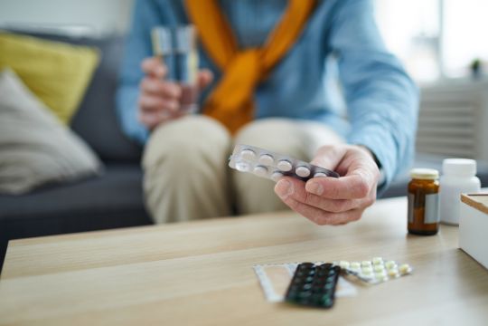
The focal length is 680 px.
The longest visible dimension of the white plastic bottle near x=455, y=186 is 8.3 centimetres.
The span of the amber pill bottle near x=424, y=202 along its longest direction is 7.8 centimetres.
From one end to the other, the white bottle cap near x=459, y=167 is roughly 4.2 centimetres.
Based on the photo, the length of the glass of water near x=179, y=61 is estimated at 13.6 centimetres.
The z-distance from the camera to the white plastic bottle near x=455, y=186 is 83.4 centimetres.
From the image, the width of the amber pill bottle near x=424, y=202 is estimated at 3.5 centimetres.
